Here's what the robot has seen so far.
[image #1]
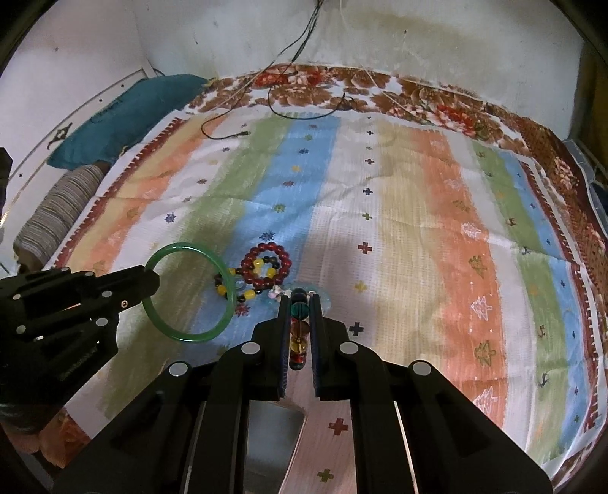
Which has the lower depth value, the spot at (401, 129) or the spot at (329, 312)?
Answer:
The spot at (329, 312)
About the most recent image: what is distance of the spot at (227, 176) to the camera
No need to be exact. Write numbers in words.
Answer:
Forty-three centimetres
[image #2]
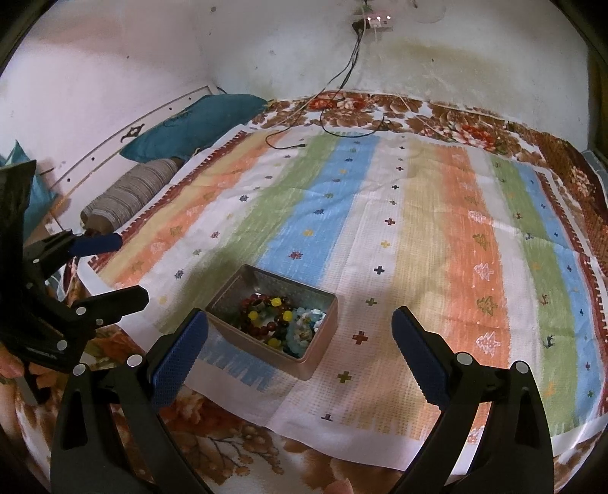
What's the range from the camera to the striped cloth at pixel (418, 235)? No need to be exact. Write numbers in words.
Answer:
Thirty-eight centimetres
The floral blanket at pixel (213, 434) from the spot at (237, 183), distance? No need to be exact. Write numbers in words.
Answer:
Fifty-seven centimetres
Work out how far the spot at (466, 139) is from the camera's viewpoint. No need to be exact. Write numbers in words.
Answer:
Sixty-two centimetres
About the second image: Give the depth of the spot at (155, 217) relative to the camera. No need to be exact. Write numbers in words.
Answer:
Fifty-six centimetres
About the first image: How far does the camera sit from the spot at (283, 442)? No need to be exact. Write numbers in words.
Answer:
Eighteen centimetres
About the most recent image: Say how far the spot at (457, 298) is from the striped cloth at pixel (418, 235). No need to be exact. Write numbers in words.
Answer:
Fourteen centimetres
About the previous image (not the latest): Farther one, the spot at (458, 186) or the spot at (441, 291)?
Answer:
The spot at (458, 186)
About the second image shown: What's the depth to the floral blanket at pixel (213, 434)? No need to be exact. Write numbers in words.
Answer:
Seventeen centimetres
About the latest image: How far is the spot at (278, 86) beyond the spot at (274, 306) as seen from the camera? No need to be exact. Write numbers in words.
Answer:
Sixty-eight centimetres
